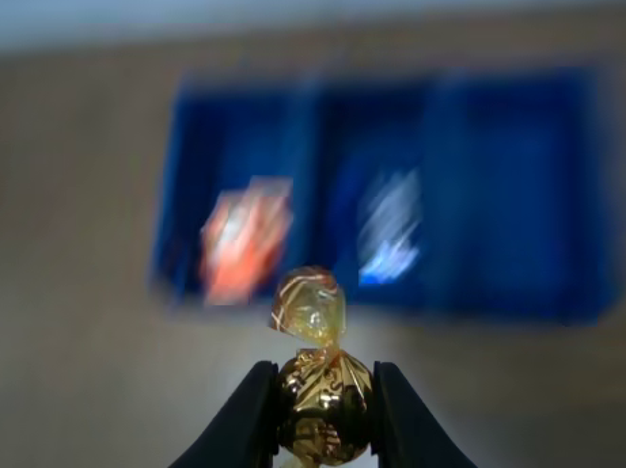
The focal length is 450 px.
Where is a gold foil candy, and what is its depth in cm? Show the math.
Position in the image: (308, 307)
Opposite edges: (282, 368), (361, 363)
Span in the image = √((361 − 282)² + (368 − 363)²) = 79 px
Real span ≈ 1.5 cm
Distance = focal length × real span / span in the image = 450 × 1.5 / 79 = 8.5 cm
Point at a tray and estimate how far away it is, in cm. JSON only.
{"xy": [515, 196], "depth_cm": 35.1}
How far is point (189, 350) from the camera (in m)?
0.359
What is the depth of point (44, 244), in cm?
40.4
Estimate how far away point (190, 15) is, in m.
0.410
